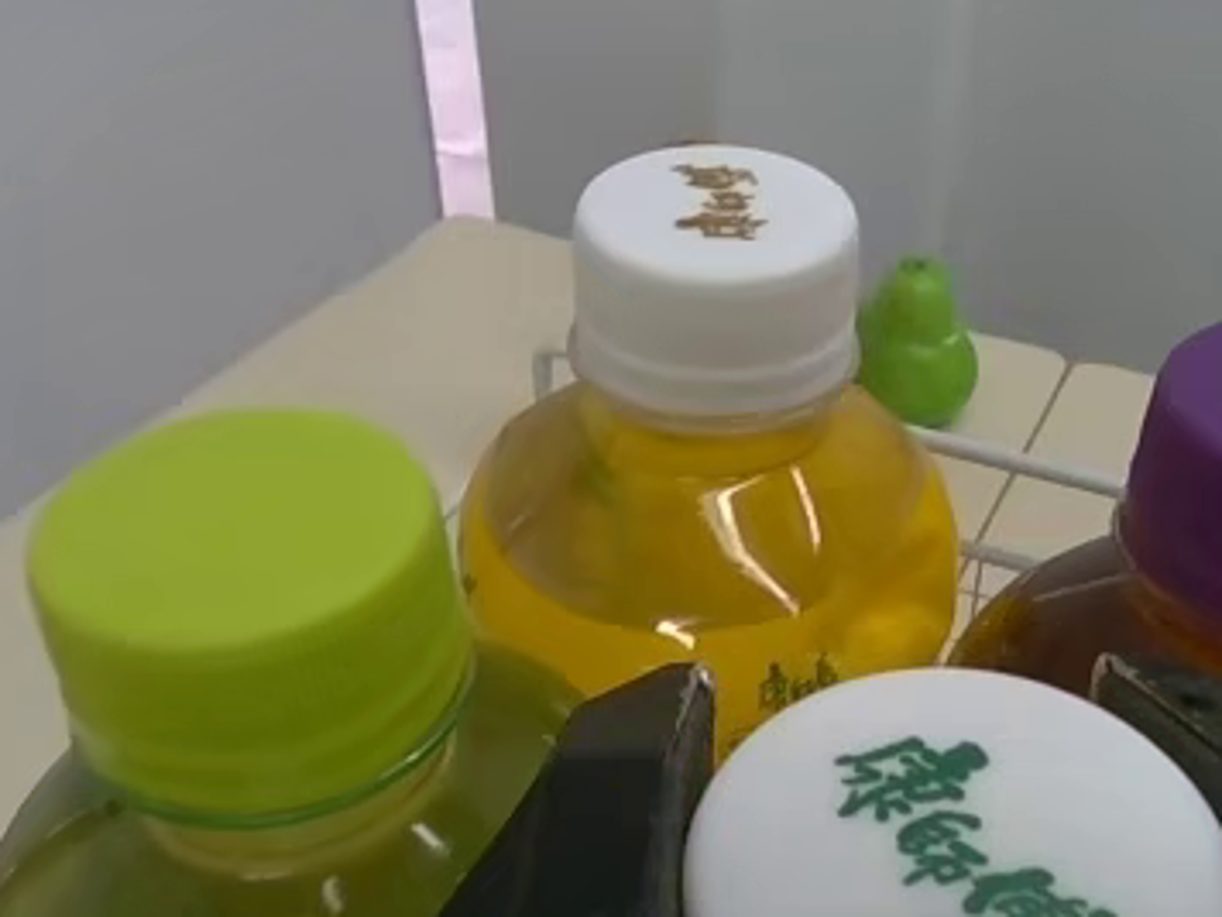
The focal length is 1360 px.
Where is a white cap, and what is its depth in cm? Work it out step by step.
Pixel: (712, 276)
Edge pixels: (574, 283), (856, 283)
Size in pixels = 856 - 574 = 282 px
Real size ≈ 3.0 cm
Depth = focal length * real size / size in pixels = 1360 * 3.0 / 282 = 14.5 cm
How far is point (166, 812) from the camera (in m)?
0.108
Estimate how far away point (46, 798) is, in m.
0.133
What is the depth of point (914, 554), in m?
0.168
